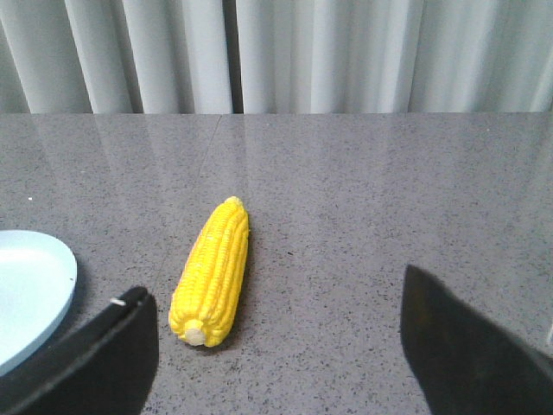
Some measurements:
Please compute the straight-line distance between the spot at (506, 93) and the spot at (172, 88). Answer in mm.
They're about 556mm apart.
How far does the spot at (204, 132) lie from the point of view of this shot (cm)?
Its depth is about 66.2cm.
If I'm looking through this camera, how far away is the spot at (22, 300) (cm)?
37.1cm, roughly.
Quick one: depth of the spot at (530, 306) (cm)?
I'd say 35.9cm.
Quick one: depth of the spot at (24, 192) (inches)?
Maybe 20.8in.
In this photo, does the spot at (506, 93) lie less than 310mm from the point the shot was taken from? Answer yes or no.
No
